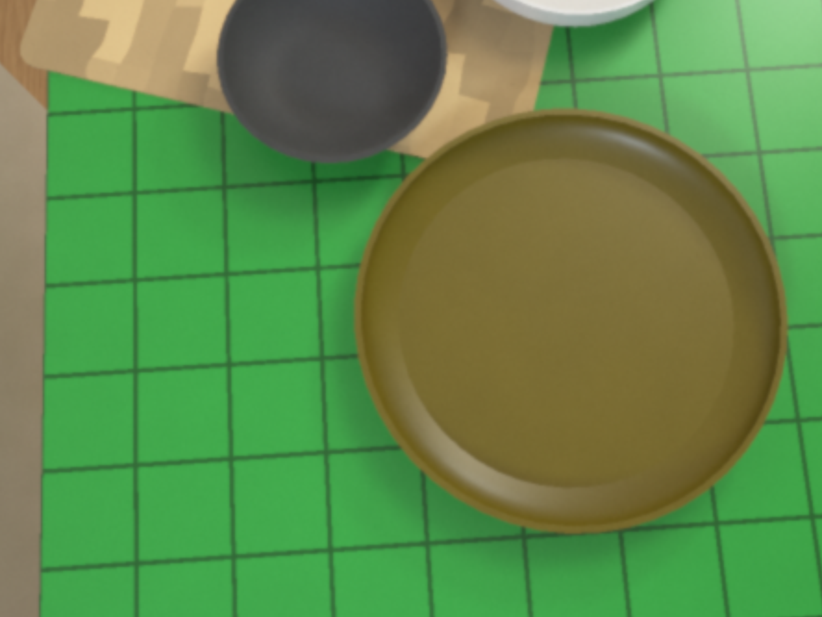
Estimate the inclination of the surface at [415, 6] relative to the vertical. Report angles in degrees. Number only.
33
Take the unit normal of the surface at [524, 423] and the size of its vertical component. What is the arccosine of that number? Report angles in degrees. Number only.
0
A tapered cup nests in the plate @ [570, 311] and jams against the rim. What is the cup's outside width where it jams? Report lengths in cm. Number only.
19.9
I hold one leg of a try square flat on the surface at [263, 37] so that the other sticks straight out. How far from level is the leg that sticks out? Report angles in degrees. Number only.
51
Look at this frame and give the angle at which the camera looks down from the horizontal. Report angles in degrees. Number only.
78
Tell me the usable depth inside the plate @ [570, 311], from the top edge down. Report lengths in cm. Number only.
1.5
